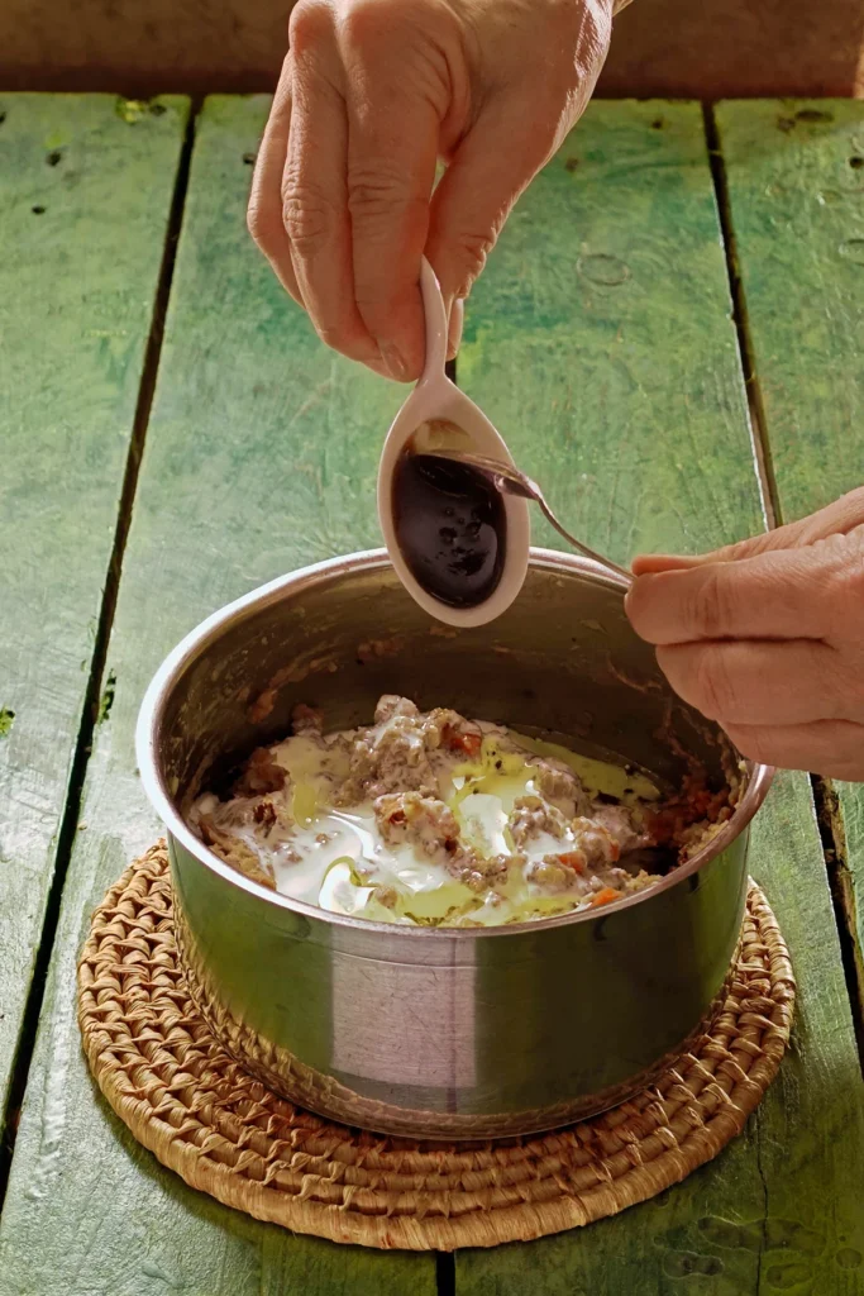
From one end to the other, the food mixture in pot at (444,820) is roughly 6.6 inches.
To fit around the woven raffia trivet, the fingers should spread 7.3 inches.
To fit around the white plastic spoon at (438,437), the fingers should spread 1.6 inches.
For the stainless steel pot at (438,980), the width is 7.0 inches.
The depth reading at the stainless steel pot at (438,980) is 27.4 inches.
